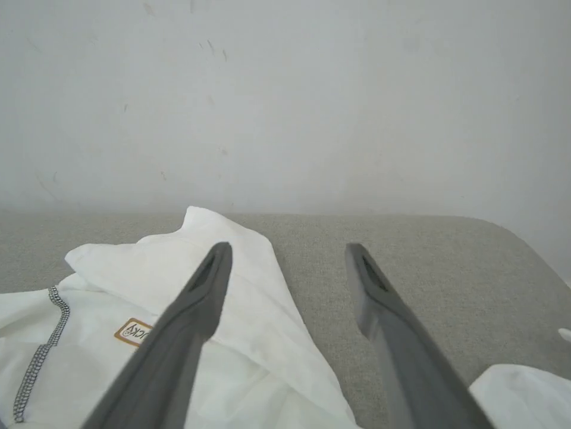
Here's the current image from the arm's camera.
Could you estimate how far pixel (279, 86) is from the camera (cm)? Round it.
I'd estimate 46 cm.
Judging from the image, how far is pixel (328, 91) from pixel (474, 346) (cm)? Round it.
roughly 38 cm
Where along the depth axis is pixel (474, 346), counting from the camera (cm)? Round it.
24 cm, roughly.
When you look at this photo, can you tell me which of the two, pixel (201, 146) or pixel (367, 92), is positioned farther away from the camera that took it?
It would be pixel (201, 146).
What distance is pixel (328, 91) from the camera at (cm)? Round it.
Maybe 46 cm.
